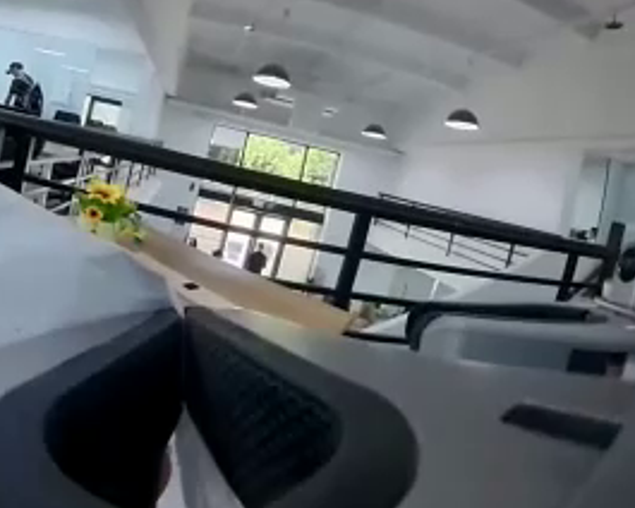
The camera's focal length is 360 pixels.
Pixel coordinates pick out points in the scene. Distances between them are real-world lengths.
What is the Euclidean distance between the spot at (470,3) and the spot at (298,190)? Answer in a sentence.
The distance of the spot at (470,3) from the spot at (298,190) is about 4.64 meters.
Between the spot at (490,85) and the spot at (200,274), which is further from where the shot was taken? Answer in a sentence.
Between the spot at (490,85) and the spot at (200,274), the one that lies farther from the camera is the spot at (490,85).
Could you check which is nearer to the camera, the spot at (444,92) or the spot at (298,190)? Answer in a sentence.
From the camera's viewpoint, the closer of the spot at (444,92) and the spot at (298,190) is the spot at (298,190).
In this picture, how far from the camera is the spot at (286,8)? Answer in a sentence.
From where the picture was taken, the spot at (286,8) is about 4.60 meters away.
